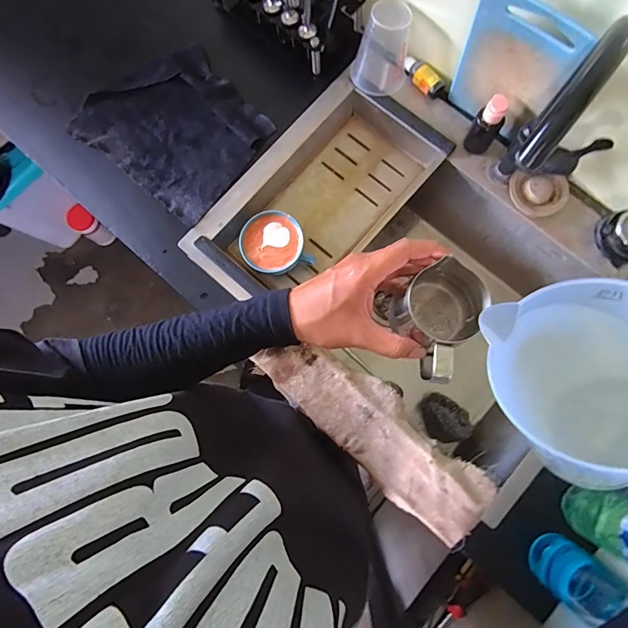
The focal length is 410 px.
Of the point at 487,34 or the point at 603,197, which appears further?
the point at 603,197

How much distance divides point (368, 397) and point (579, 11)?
0.505 meters

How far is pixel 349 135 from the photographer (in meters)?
0.701

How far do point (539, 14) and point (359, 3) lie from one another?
30.5 centimetres

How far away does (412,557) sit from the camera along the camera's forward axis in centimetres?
101.9

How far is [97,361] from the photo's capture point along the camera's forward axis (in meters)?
0.373

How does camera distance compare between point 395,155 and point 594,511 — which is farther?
point 395,155

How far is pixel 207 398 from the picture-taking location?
0.443 meters

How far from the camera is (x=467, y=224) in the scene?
0.728 metres

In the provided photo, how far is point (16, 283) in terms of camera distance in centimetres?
158.0

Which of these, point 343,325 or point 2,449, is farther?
point 343,325

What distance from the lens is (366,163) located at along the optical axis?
68.5 centimetres

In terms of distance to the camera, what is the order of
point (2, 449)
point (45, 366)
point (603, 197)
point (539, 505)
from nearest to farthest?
point (2, 449)
point (45, 366)
point (603, 197)
point (539, 505)

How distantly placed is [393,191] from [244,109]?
273 mm

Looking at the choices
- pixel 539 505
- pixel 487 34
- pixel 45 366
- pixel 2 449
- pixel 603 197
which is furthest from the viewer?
pixel 539 505

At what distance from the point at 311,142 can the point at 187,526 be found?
58.2cm

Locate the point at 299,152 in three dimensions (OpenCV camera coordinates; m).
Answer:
(-0.023, -0.260, 0.653)

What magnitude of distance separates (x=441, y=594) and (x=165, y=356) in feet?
2.186

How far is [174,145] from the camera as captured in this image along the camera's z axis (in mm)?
655

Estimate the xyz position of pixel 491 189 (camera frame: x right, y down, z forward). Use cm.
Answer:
(27.2, -19.0, 62.3)

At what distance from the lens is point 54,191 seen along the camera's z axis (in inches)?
52.68

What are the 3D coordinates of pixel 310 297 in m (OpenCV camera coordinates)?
(-0.003, -0.015, 0.370)

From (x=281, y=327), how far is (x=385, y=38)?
486mm
